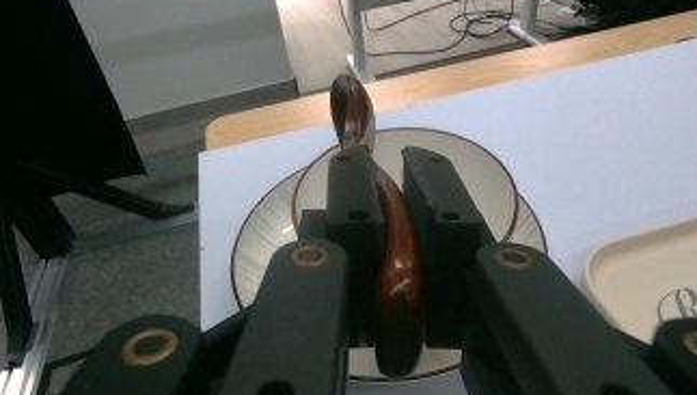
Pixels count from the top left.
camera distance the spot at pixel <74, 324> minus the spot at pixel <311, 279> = 1.070 m.
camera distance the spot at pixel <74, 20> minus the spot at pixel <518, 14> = -1.230 m.
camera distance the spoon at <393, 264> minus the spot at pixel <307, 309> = 0.022 m.
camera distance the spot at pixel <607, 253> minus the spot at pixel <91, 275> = -0.987 m.
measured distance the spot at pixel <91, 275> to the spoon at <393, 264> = 1.383 m.
